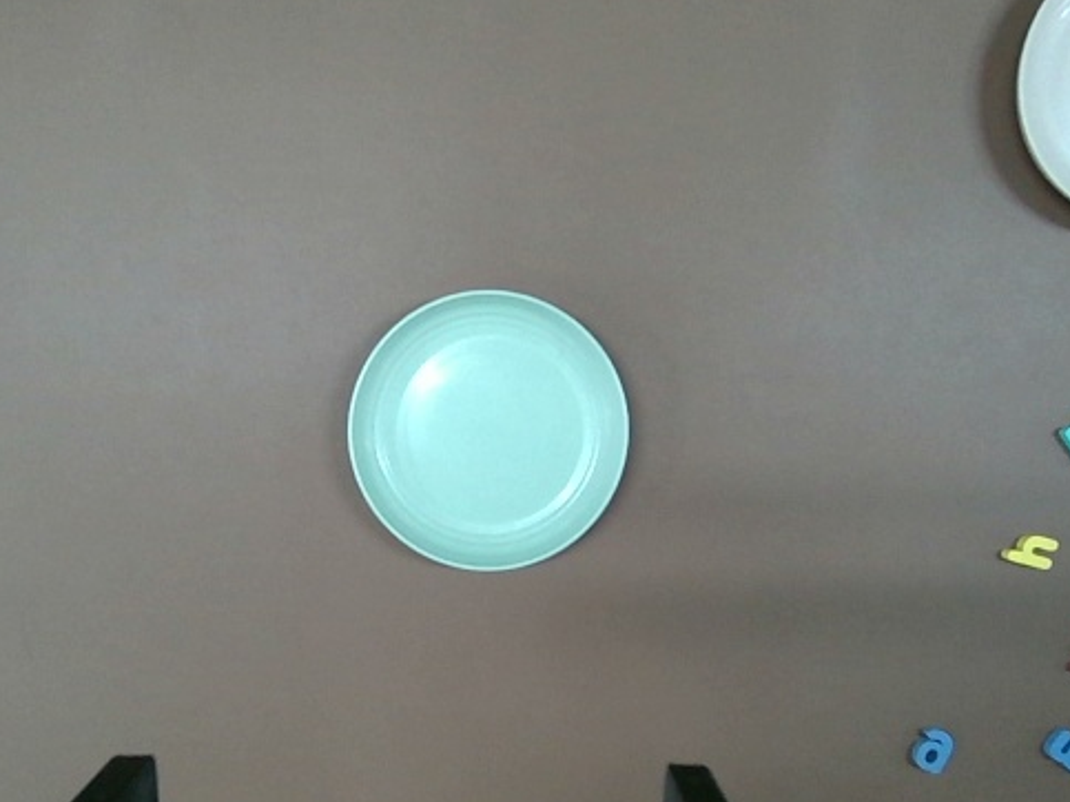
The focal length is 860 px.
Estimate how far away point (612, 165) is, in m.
0.614
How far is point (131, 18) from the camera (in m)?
0.608
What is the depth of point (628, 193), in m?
0.617
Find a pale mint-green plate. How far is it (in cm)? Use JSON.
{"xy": [488, 417], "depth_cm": 63.0}
